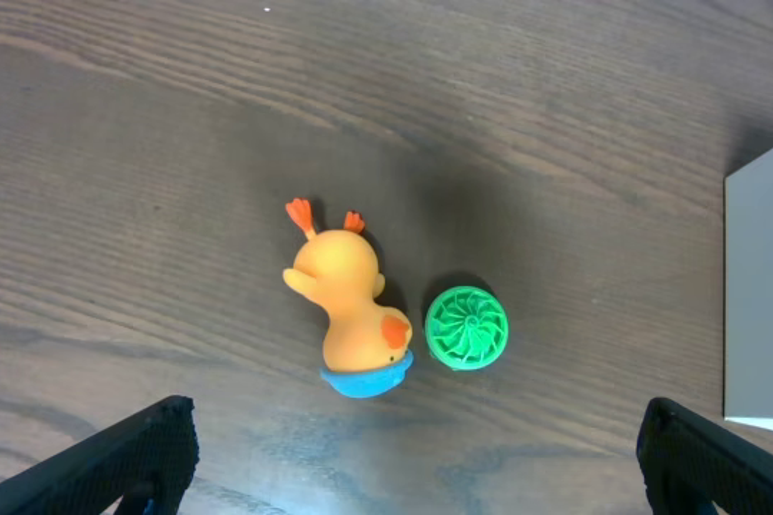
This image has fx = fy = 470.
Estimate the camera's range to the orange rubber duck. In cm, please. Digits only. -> 26.8
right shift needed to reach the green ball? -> Yes
